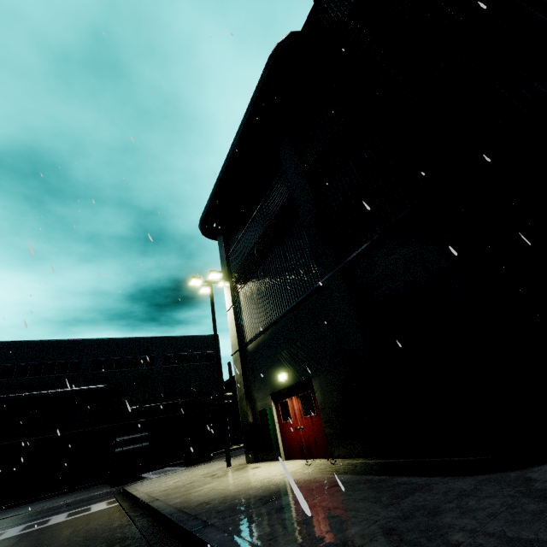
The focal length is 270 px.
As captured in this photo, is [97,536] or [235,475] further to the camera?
[235,475]

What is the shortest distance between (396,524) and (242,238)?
13622 mm

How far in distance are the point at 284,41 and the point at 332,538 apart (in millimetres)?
13931

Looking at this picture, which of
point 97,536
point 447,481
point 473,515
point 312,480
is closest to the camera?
point 473,515

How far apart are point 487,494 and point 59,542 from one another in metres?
9.93

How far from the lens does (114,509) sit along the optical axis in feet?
33.0

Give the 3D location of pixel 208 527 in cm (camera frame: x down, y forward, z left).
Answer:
(400, 430, 102)

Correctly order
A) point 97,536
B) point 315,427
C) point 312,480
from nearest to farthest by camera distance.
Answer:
point 312,480 < point 97,536 < point 315,427

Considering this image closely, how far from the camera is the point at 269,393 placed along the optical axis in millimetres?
11523

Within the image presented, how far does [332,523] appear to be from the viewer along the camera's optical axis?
3.42 m

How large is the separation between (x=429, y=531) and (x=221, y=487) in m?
6.88

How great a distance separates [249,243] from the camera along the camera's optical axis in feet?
47.7

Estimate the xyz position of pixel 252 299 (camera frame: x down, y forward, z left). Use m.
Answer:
(1.30, 13.63, 1.04)

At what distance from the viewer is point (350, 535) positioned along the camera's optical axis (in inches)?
117

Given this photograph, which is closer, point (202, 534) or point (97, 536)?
point (202, 534)

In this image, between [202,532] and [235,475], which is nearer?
[202,532]

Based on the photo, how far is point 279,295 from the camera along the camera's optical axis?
11.5m

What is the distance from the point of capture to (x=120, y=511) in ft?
31.1

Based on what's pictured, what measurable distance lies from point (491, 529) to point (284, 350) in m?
8.57

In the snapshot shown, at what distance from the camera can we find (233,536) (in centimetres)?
369

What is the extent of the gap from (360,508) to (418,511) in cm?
85

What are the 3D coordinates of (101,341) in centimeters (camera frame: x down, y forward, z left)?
(849, 3416, 2151)

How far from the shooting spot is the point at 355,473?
5.77m
